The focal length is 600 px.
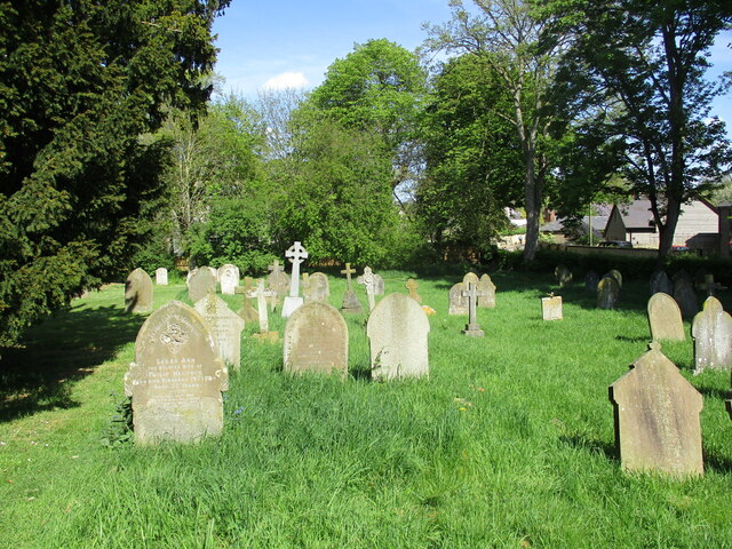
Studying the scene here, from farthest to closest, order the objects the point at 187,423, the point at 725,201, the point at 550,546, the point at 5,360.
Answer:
the point at 725,201 > the point at 5,360 > the point at 187,423 > the point at 550,546

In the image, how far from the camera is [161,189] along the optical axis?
10.4 meters

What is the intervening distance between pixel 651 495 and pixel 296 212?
29191mm

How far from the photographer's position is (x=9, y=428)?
6895 millimetres

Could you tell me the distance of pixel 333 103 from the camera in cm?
4188

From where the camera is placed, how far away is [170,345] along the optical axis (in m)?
5.81

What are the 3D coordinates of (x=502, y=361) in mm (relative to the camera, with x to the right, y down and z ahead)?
(2113, 1352, 9203)

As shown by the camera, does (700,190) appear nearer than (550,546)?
No

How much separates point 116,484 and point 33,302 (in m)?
3.50

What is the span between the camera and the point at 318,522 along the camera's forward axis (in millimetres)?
3932

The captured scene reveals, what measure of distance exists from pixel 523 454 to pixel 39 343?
11.1 meters

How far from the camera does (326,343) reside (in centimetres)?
788

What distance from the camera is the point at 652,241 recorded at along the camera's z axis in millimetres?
56469

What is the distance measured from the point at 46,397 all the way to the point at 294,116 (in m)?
33.7

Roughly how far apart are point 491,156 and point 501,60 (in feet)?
20.1

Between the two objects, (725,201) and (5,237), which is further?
(725,201)

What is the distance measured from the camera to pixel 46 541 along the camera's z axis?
12.7 feet

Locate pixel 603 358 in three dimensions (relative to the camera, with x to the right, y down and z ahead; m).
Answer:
(3.76, 1.33, 9.44)

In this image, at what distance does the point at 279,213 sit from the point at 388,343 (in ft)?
87.5

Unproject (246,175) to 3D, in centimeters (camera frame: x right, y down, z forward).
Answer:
(-817, -677, 4072)

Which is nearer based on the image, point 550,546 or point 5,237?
point 550,546

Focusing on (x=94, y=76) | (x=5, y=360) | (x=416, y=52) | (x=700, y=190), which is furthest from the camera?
(x=416, y=52)

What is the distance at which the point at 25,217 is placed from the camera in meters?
6.79
